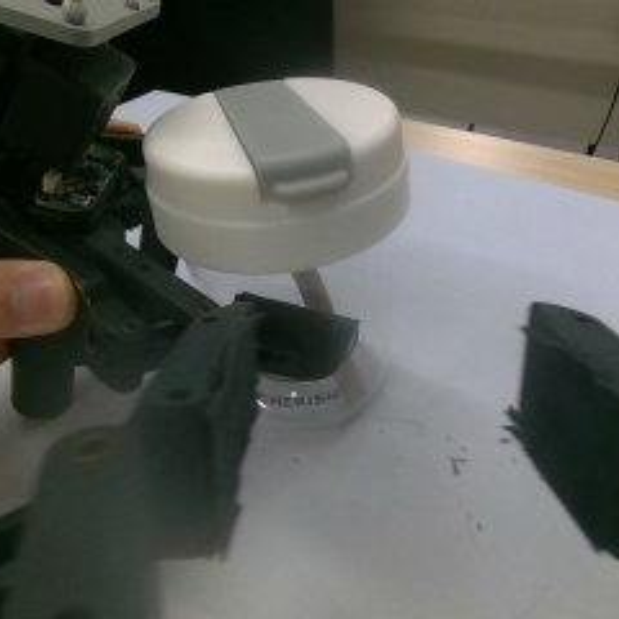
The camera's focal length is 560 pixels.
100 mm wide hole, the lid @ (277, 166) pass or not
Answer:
yes
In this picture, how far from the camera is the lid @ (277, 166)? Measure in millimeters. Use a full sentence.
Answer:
Measured from the camera, the lid @ (277, 166) is 139 mm away.
